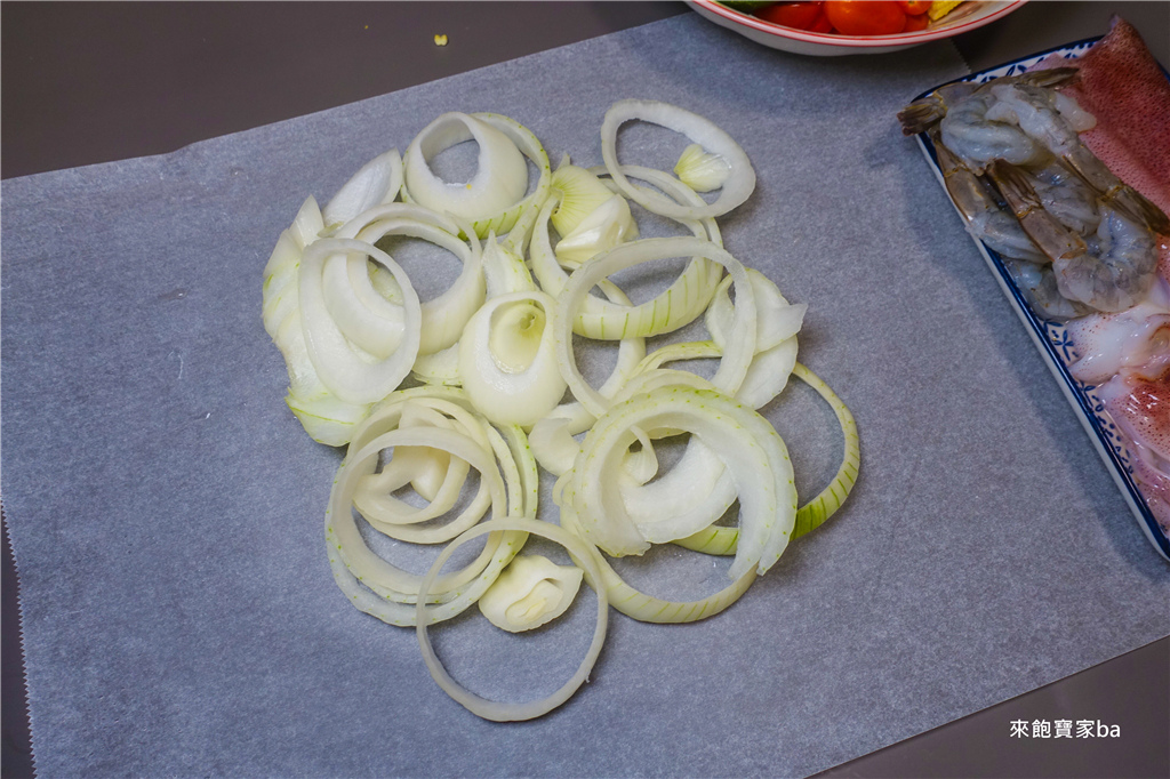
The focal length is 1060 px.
Prompt: The sliced onion ring at (x=639, y=256): how wide? Measure in inches. Reply in plain English.
Response: Somewhere near 3.1 in.

Prompt: The white onion slice at (x=722, y=438): how wide? Measure in inches. Reply in plain English.
Response: Somewhere near 3.2 in.

Prompt: The pile of onion ring at (x=526, y=372): how wide? Measure in inches. Reply in plain English.
Response: Somewhere near 9.1 in.

Prompt: From the camera, how far is the white onion slice at (x=722, y=438)? Measure in inches. Reply in plain English.
Response: It's 15.6 in away.

Prompt: How far from the camera would you say the raw shrimp at (x=963, y=89) is? Measure in inches. Reply in plain English.
Response: Around 18.2 in.

